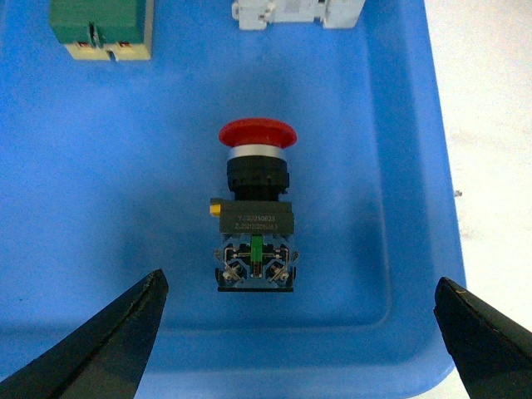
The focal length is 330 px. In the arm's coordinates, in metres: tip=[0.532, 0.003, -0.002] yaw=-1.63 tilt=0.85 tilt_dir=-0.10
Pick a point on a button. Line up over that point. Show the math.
Button: pixel (253, 216)
Where the gripper would land: (280, 285)
Gap right in the picture ~ -0.012 m
Gap up in the picture ~ 0.027 m
Picture right, in the arm's axes = (cos(yaw), sin(yaw)) = (cos(-1.63), sin(-1.63)) = (-0.059, -0.998)
Picture up, in the arm's axes = (-sin(yaw), cos(yaw)) = (0.998, -0.059)
Move = gap right * picture right + gap up * picture up = -0.012 * (-0.059, -0.998) + 0.027 * (0.998, -0.059) = (0.028, 0.010) m
New position = tip + move = (0.532, 0.003) + (0.028, 0.010) = (0.560, 0.013) m
Length of the move = sqrt(0.028**2 + 0.010**2) = 0.030 m
Lined up before moving (within 0.02 m)? 0.030 >= 0.02, so no
